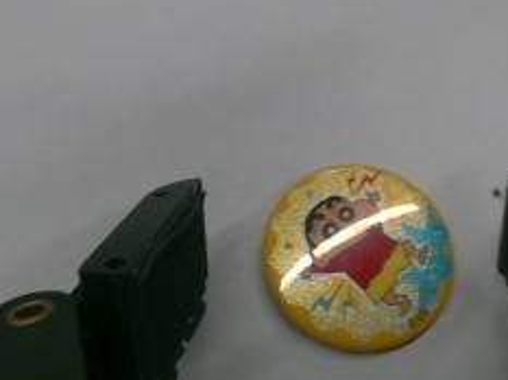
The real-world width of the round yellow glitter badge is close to 4 cm.
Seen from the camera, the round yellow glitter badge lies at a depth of 11 cm.
